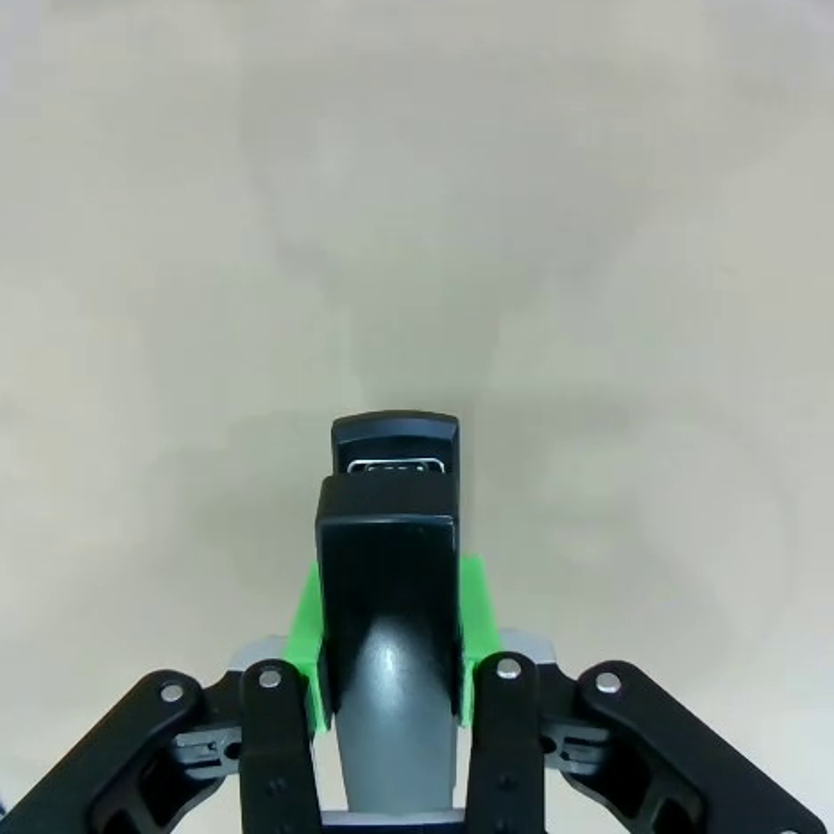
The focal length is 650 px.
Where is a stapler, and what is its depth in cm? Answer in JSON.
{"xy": [389, 548], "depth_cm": 12.0}
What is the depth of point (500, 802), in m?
0.076
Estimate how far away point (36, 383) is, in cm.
21.9
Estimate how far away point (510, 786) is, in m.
0.077
